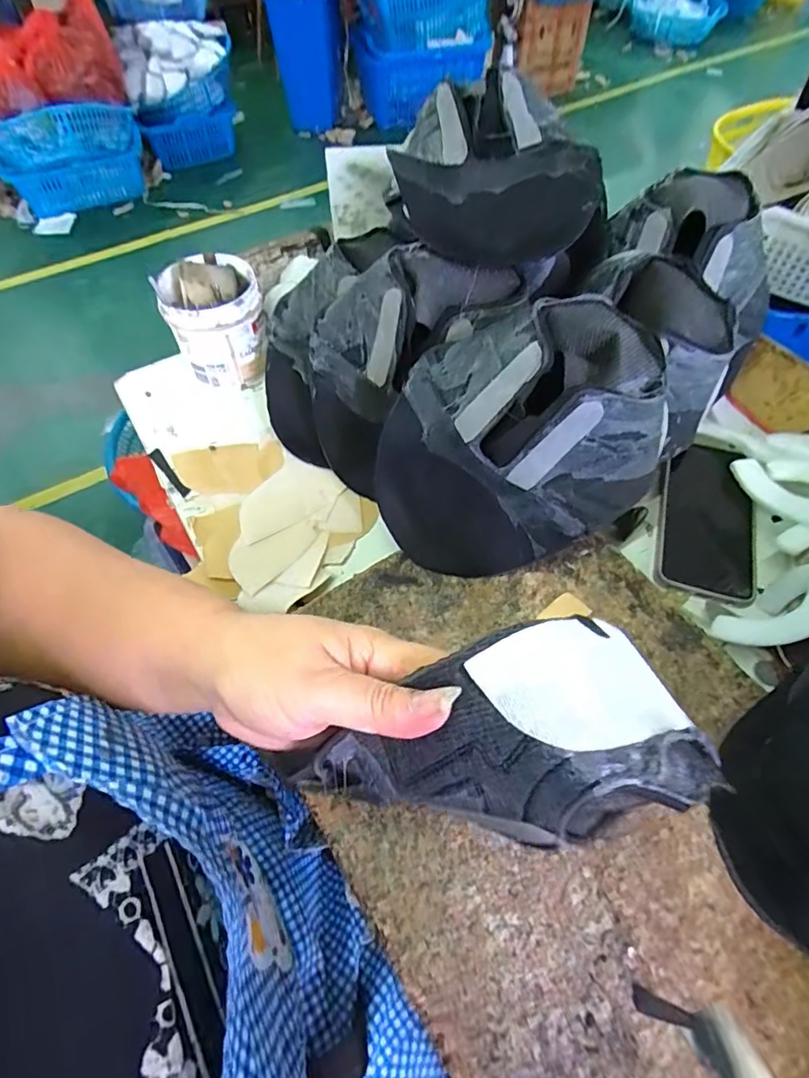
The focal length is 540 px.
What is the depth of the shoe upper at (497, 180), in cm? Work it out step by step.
Edges: (390, 166), (601, 166)
Actual size: about 16.6 cm
Size in pixels = 601 - 390 = 211 px
Depth = focal length * actual size / size in pixels = 540 * 16.6 / 211 = 42.5 cm
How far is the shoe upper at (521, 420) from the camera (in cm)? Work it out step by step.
Edges: (380, 437), (665, 437)
Actual size: about 21.1 cm
Size in pixels = 665 - 380 = 285 px
Depth = focal length * actual size / size in pixels = 540 * 21.1 / 285 = 40.0 cm
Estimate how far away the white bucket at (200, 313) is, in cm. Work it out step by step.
Edges: (214, 253), (214, 388)
Actual size: about 13.5 cm
Size in pixels = 388 - 253 = 135 px
Depth = focal length * actual size / size in pixels = 540 * 13.5 / 135 = 54.0 cm
